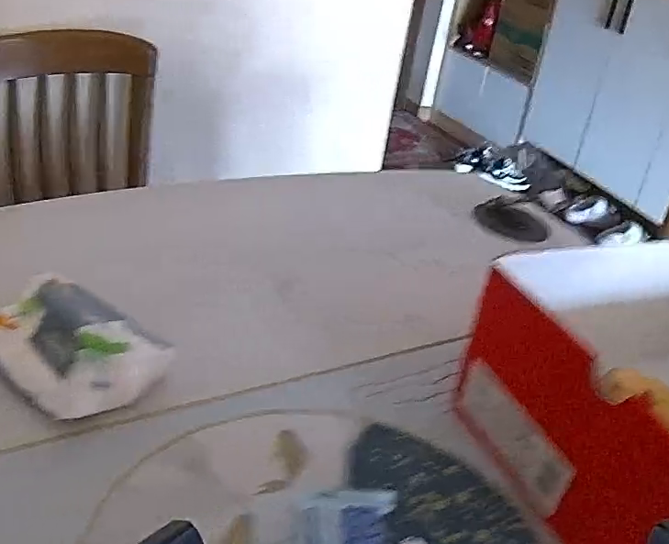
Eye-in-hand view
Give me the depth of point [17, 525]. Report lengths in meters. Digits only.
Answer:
0.312
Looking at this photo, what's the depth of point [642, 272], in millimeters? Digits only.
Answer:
447
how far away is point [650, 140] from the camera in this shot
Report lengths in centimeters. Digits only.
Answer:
222.9
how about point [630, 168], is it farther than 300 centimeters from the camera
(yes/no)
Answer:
No
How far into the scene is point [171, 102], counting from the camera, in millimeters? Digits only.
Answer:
1272
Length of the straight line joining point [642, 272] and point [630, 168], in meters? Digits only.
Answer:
2.108
